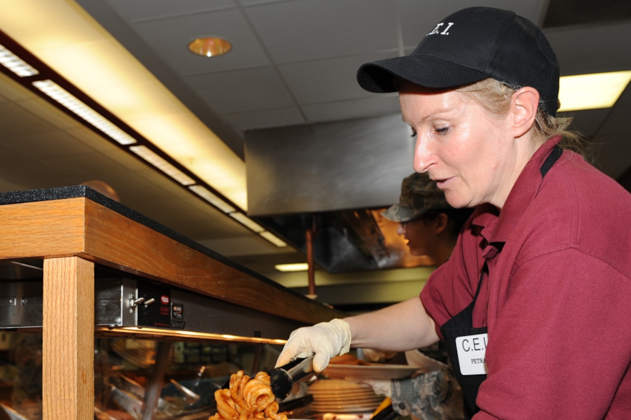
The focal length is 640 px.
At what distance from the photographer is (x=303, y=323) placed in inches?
118

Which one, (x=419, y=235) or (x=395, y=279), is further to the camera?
(x=395, y=279)

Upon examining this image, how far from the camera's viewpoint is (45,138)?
599 cm

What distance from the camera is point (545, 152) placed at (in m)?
1.23

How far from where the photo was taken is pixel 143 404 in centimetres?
254

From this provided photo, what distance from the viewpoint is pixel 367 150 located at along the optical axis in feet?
16.4

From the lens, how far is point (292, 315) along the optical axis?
8.64 feet

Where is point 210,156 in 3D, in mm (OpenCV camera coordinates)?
(-1114, -559, 6689)

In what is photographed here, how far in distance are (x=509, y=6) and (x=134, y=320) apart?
321cm

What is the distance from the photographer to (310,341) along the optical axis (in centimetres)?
156

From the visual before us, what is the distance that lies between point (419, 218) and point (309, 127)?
2.76 metres

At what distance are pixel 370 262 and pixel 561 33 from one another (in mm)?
3196

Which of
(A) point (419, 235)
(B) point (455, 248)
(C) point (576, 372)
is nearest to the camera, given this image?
(C) point (576, 372)

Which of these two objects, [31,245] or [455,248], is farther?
[455,248]

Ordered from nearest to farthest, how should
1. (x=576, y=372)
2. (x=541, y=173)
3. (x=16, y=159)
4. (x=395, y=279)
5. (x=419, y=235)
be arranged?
1. (x=576, y=372)
2. (x=541, y=173)
3. (x=419, y=235)
4. (x=16, y=159)
5. (x=395, y=279)

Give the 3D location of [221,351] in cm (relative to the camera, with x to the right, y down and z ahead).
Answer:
(-61, 92, 406)

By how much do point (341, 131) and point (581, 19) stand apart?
190 cm

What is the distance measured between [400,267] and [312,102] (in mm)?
2864

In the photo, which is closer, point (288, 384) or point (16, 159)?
point (288, 384)

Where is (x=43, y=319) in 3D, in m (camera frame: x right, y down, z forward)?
(-0.41, 0.17, 0.93)

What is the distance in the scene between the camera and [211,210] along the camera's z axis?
9199mm

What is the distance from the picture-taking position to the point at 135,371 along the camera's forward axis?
262 centimetres

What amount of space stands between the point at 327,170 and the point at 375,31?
1.32 metres
